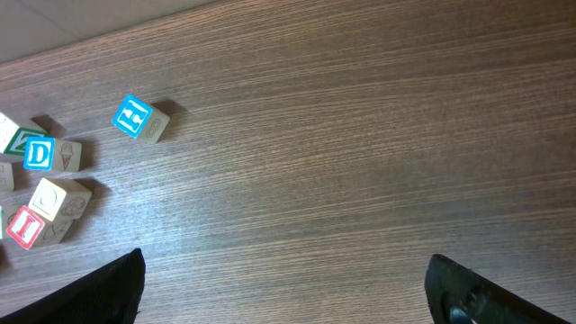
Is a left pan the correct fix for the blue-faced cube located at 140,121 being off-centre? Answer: yes
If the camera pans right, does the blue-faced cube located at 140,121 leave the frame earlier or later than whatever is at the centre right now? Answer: earlier
